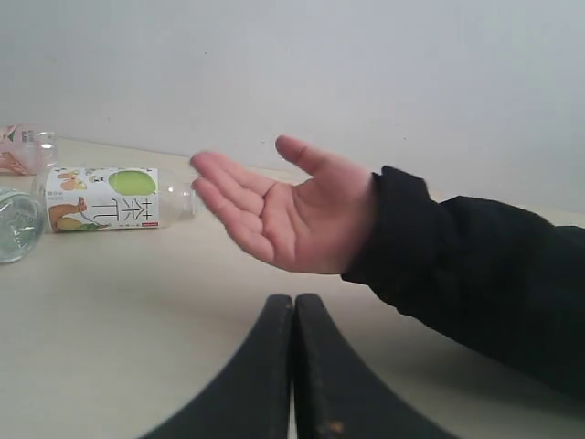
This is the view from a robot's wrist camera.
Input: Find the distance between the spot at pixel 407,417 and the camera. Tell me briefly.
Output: That's 67 mm.
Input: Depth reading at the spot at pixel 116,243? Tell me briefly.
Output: The camera is 471 mm from the spot at pixel 116,243.
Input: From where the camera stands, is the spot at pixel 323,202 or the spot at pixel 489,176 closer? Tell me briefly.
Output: I'd say the spot at pixel 323,202.
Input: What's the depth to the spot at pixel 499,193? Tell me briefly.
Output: About 701 mm from the camera.
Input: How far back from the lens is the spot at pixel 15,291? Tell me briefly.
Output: Its depth is about 389 mm.
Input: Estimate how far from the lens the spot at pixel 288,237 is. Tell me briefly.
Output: The camera is 309 mm from the spot at pixel 288,237.
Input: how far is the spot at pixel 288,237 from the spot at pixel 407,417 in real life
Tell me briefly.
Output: roughly 243 mm
